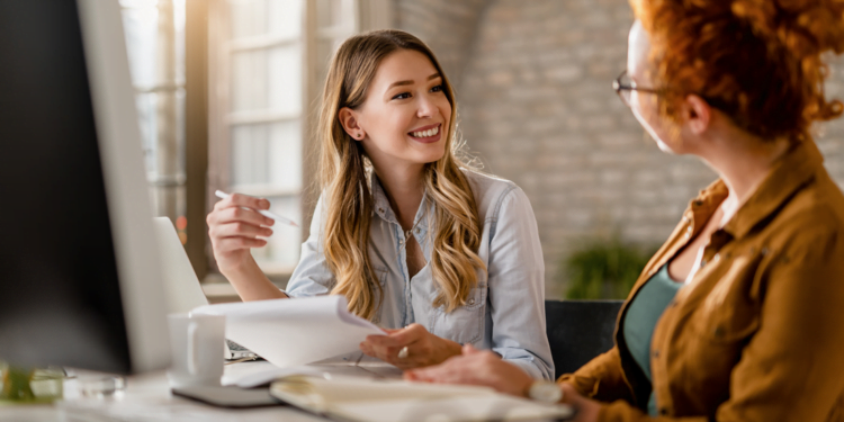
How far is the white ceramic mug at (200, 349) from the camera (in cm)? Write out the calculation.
Endpoints: (196, 313), (196, 384)
Physical span ≈ 9.3 cm
Span in the image = 384 - 313 = 71 px
Focal length ≈ 700 px
Distance = focal length · physical span / span in the image = 700 · 9.3 / 71 = 91.7 cm
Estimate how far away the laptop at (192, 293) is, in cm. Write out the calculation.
Endpoints: (153, 217), (245, 360)
Physical span ≈ 33.1 cm
Span in the image = √((245 - 153)² + (360 - 217)²) = 170 px
Distance = focal length · physical span / span in the image = 700 · 33.1 / 170 = 136.3 cm
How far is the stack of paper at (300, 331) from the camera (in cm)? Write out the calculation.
Endpoints: (191, 312), (385, 333)
Physical span ≈ 26.9 cm
Span in the image = √((385 - 191)² + (333 - 312)²) = 195 px
Distance = focal length · physical span / span in the image = 700 · 26.9 / 195 = 96.6 cm
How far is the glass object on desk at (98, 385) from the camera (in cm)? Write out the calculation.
Endpoints: (77, 385), (125, 385)
Physical span ≈ 6.0 cm
Span in the image = 125 - 77 = 48 px
Distance = focal length · physical span / span in the image = 700 · 6.0 / 48 = 87.5 cm
